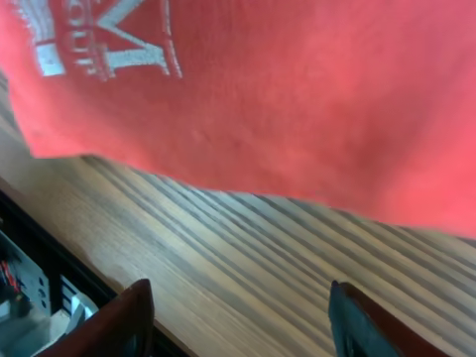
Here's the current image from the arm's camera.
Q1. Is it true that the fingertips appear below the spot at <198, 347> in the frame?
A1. no

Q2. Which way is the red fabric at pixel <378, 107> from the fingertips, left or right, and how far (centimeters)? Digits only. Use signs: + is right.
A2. 4.4

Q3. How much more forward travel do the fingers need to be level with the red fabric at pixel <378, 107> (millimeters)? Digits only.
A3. 38

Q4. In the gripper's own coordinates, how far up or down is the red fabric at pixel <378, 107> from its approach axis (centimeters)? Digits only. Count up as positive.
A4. 4.7

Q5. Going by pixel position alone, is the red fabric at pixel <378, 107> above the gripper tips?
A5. yes

